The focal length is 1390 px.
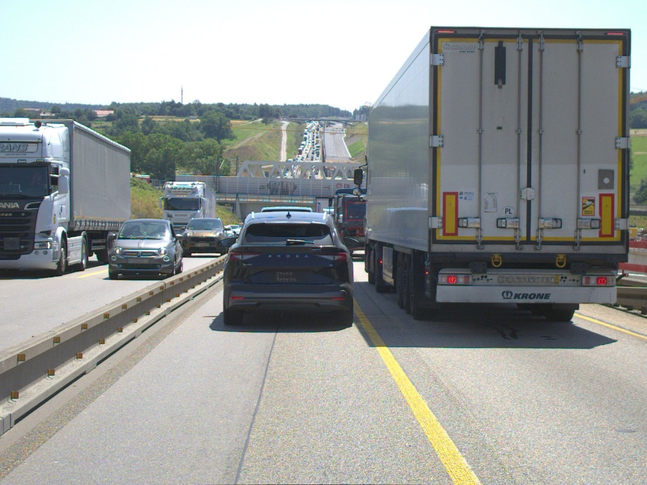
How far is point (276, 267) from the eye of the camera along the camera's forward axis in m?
18.2

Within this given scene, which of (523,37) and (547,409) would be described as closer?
(547,409)

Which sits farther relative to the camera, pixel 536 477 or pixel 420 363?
pixel 420 363

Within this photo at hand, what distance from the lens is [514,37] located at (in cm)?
1745

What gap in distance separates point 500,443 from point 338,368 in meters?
4.72

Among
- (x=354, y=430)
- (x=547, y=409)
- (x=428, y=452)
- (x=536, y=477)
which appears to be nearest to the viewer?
(x=536, y=477)

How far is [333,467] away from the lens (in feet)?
27.8

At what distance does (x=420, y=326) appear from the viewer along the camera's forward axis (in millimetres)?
19421

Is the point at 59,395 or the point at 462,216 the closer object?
the point at 59,395

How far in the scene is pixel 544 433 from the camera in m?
9.93

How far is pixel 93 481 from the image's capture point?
794 cm

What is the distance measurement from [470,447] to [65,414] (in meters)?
3.24

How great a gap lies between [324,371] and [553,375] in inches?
88.2

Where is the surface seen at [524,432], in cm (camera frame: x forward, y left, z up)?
(997, -144, -136)

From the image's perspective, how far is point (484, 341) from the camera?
56.6 ft

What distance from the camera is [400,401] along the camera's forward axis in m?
11.4

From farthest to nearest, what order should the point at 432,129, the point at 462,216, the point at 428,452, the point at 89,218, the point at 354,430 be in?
the point at 89,218, the point at 432,129, the point at 462,216, the point at 354,430, the point at 428,452

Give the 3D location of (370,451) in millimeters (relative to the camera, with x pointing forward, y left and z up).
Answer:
(9056, -307, -1358)

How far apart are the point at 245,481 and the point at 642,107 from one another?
1101 cm

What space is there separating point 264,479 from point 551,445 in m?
2.28

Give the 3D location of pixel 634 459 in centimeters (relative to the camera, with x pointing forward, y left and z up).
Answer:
(891, -199, -139)

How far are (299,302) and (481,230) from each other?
8.40 ft

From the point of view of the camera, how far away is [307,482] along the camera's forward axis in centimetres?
796
